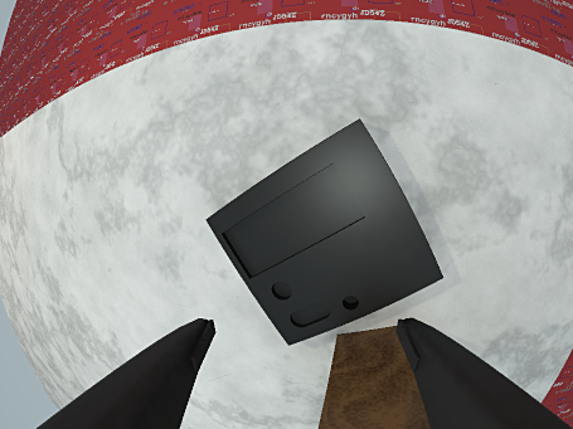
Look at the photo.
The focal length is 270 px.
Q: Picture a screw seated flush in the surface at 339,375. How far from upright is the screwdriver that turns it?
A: 90°.
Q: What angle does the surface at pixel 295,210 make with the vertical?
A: 90°.
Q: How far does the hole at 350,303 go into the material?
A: 0.4in.
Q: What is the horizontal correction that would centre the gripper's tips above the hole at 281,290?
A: 1.7in.
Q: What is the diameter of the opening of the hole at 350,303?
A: 0.5in.
